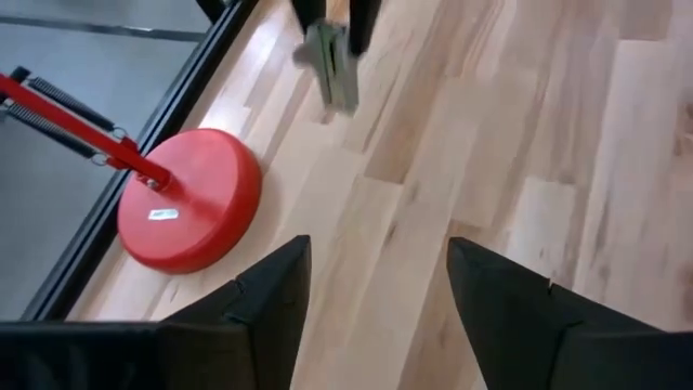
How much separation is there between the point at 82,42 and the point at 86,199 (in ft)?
4.545

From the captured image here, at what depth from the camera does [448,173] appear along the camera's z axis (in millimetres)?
287

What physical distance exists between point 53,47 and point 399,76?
3.153m

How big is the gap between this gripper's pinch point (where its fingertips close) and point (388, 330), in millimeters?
162

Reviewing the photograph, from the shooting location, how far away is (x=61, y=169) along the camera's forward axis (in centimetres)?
182.5

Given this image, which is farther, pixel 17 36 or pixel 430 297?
pixel 17 36

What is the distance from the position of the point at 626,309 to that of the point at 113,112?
2.332 m

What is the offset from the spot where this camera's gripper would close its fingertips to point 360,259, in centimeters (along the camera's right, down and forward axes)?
(-0.1, 2.9, 17.0)

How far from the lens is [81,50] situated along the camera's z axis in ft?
7.624

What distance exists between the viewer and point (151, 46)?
6.880 feet

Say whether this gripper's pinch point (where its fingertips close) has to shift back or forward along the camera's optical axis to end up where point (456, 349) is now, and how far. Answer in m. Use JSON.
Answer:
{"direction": "forward", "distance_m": 0.125}

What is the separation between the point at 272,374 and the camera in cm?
7.0

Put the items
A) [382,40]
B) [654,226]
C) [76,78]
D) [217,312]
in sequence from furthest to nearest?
[76,78] → [382,40] → [654,226] → [217,312]

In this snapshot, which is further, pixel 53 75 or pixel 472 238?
pixel 53 75

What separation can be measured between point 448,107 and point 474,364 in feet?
0.683

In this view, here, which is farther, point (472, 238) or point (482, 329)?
point (472, 238)

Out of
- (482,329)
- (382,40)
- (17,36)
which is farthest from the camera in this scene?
(17,36)

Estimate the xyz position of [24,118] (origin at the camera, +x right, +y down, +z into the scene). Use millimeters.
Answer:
(-221, -54, 236)

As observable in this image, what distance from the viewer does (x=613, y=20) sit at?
30.2 centimetres

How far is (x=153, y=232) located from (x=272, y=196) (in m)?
0.112

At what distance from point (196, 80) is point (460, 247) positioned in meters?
0.413

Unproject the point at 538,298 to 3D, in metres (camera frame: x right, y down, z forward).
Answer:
(0.037, 0.019, 0.067)

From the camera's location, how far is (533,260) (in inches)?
9.56

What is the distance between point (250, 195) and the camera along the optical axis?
32.1cm

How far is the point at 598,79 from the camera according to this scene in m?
0.283

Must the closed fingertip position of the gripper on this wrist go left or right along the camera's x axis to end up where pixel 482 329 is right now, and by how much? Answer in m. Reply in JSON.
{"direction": "right", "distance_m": 0.022}

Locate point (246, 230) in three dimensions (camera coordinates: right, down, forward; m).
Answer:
(-0.094, 0.029, 0.321)
